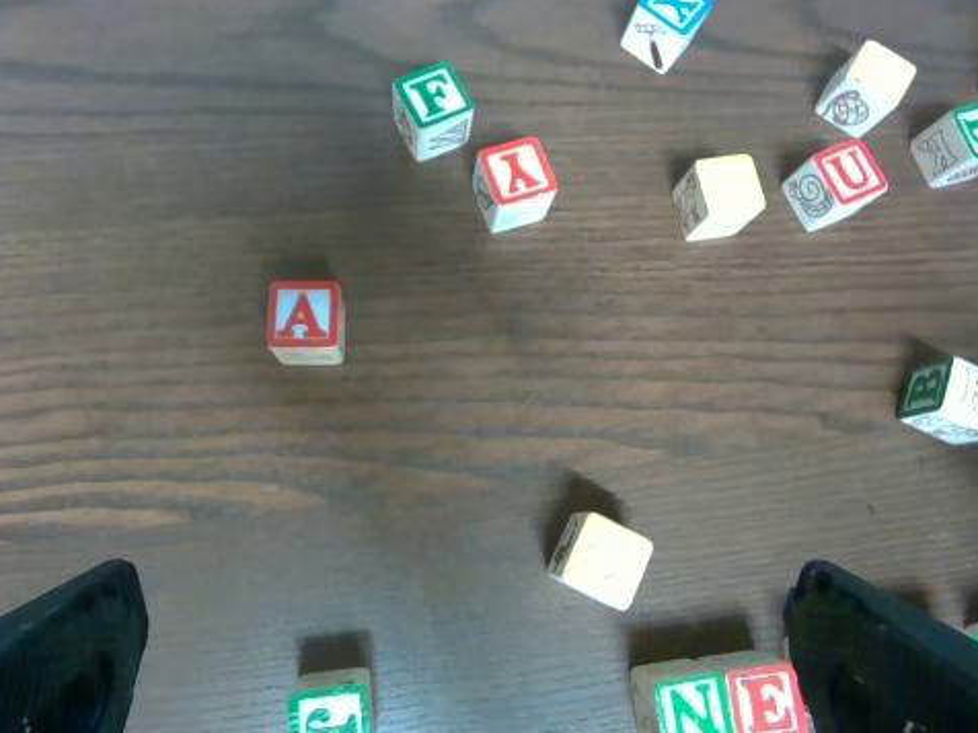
### Say someone nudges the green-lettered cube near (956, 397) straight away from the middle of the picture. Would it slide right or left?
right

### If each object's y is its pixel distance from the top edge of the image, which is nearer zero, the green-lettered cube near (956, 397) or the block near (430, 97)?
the block

### From the middle of the image, which direction, left or right, should a sideways sweep go so that it reaches the border having never met the green-lettered cube near (956, 397)?
left

